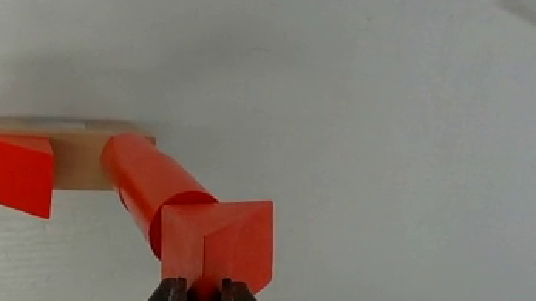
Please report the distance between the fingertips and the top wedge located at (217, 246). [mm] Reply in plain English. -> Straight-line range from the fingertips to the top wedge located at (217, 246): 14 millimeters.
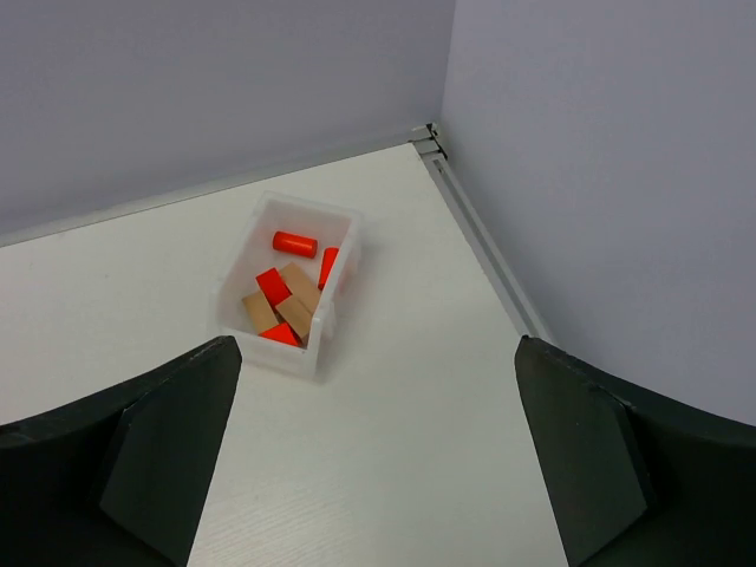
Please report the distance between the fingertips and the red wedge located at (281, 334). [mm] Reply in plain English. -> Straight-line range from the fingertips to the red wedge located at (281, 334): 353 millimeters.
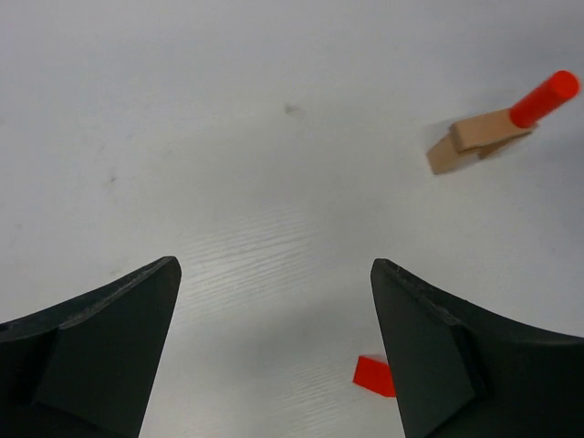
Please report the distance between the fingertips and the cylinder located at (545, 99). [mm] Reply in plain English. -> Straight-line range from the fingertips to the cylinder located at (545, 99): 268 millimeters.
